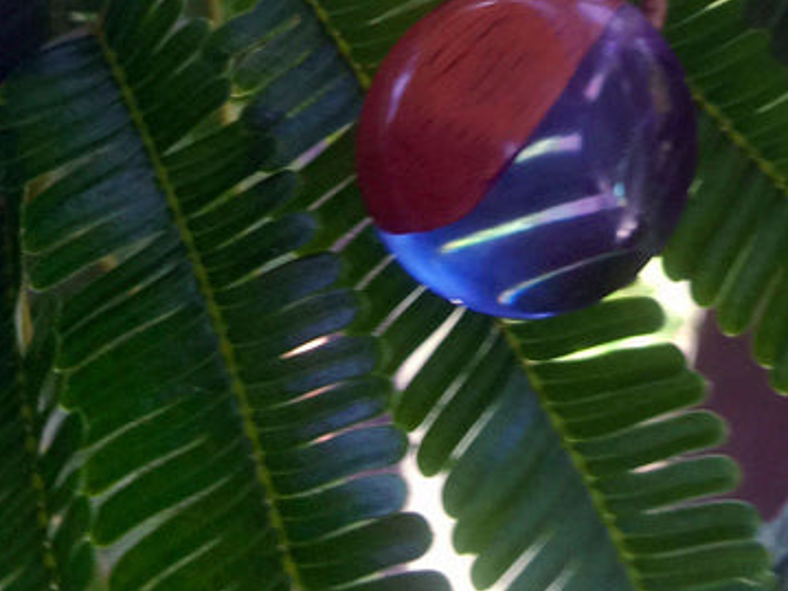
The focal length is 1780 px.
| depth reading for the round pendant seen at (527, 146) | 15.1 cm |
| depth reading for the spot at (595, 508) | 17.4 cm |
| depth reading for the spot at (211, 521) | 16.2 cm |
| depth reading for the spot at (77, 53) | 18.6 cm |
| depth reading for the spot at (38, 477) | 16.8 cm |
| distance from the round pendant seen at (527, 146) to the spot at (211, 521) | 4.6 cm |
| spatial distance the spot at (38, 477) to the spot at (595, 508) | 5.3 cm |
